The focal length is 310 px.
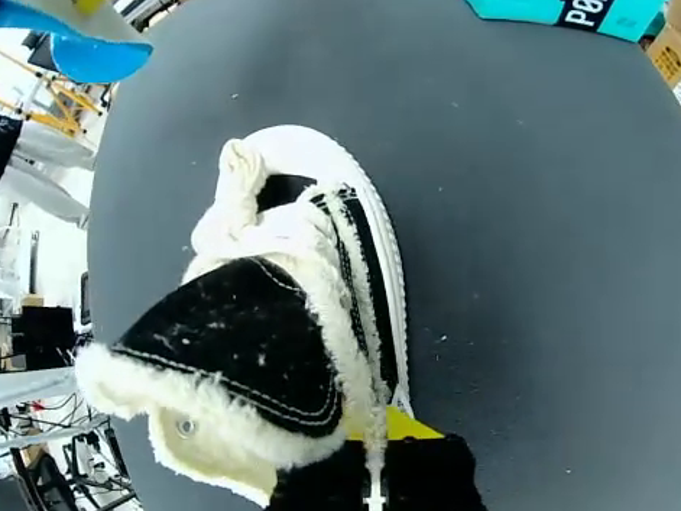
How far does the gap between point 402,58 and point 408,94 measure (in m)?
0.04

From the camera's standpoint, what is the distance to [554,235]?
6.18 inches

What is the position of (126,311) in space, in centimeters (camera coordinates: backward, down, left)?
(-23.0, 4.5, 20.2)

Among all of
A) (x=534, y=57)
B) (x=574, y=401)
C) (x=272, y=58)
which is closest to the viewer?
(x=574, y=401)

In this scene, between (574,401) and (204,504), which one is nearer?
(574,401)

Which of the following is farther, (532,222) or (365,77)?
(365,77)

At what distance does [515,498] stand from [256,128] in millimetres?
334

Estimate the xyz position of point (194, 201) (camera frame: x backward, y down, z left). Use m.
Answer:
(-0.225, -0.046, 0.119)

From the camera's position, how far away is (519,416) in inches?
5.61

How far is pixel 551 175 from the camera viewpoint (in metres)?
0.16

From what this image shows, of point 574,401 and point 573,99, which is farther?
point 573,99

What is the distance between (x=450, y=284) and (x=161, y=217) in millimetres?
237

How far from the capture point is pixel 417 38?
208mm

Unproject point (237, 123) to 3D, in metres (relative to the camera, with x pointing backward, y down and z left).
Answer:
(-0.229, -0.112, 0.088)

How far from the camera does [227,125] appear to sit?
232 millimetres

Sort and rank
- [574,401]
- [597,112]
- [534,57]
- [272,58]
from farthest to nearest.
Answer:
[272,58] > [534,57] > [597,112] > [574,401]

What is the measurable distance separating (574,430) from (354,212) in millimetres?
197

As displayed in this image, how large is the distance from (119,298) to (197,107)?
196mm

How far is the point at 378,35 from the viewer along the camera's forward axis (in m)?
0.22

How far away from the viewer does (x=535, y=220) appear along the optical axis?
0.16 metres

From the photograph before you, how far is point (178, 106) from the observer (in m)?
0.26

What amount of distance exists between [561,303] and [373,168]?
148 mm

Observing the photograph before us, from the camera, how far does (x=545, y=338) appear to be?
0.15 meters
